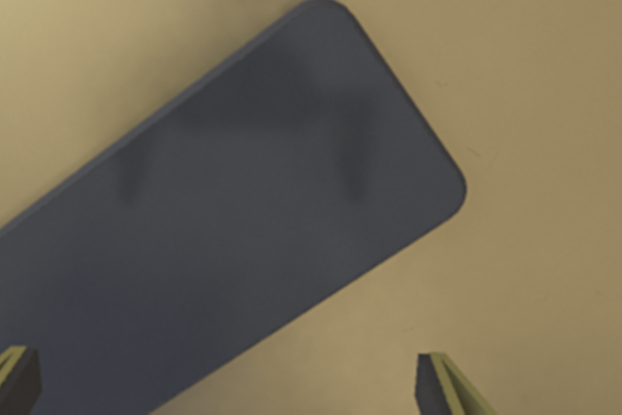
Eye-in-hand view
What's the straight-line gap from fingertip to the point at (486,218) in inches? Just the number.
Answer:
3.7
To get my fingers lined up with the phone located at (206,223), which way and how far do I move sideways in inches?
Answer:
left 0.4
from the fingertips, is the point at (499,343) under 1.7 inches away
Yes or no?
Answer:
No.
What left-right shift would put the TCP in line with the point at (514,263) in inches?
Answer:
right 3.2
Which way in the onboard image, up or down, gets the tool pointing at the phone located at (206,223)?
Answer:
up
